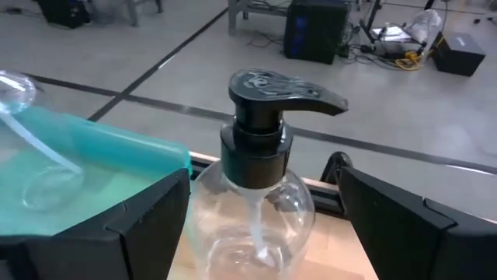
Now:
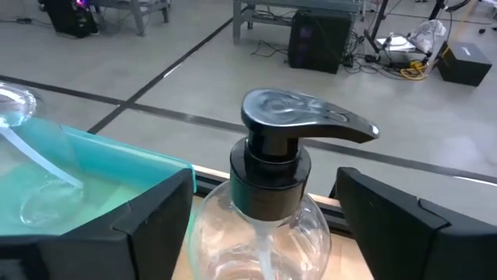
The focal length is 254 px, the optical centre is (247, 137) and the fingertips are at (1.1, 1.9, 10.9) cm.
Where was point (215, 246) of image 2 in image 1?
[211, 221]
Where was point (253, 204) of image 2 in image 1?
[242, 174]
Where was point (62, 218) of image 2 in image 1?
[63, 202]
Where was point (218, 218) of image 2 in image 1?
[212, 195]
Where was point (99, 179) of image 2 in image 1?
[97, 165]
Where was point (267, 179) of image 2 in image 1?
[254, 151]
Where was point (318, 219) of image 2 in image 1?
[304, 196]
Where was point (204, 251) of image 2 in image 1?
[201, 226]
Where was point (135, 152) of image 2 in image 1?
[133, 140]
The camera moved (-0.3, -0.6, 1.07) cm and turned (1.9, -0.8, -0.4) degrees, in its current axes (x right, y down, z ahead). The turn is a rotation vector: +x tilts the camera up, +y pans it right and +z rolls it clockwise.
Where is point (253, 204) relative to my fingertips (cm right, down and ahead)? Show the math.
In image 1: (242, 174)
Lens distortion: small
With the camera's turn undone = (242, 174) rotated by (-1.9, 0.8, 0.4) degrees = (245, 183)
Disparity in y = 183 - 204 = -21 px
Pixels from centre = 183 - 137 = 46 px
Depth = (focal length * move down - pixels from centre * move ahead) / disparity = (254 * (-0.6) - 46 * 1.07) / (-21) = (-152.4 - 49.22) / (-21) = -201.62 / (-21) = 9.6 cm
Right of the camera = (x - centre x) * depth / focal length = (253 - 247) * 9.6 / 254 = 0.2 cm
Down from the camera = (y - centre y) * depth / focal length = (204 - 137) * 9.6 / 254 = 2.5 cm
Offset = (right, down, depth) - fingertips = (0.2, 2.5, 9.6) - (1.1, 1.9, 10.9) = (-0.9, 0.6, -1.3) cm
Between the fingers? yes
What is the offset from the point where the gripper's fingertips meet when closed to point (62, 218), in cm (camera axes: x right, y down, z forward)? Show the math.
In image 1: (63, 202)
Lens distortion: small
With the camera's turn undone = (63, 202) rotated by (-1.9, 0.8, 0.4) degrees = (66, 209)
Disparity in y = 209 - 218 = -9 px, too small to triangulate
Estimated depth: about 25.2 cm
Right of the camera: about -18.7 cm
Down from the camera: about 8.1 cm
Offset = (right, down, depth) - fingertips = (-18.7, 8.1, 25.2) - (1.1, 1.9, 10.9) = (-19.8, 6.2, 14.3) cm
Between the fingers? no
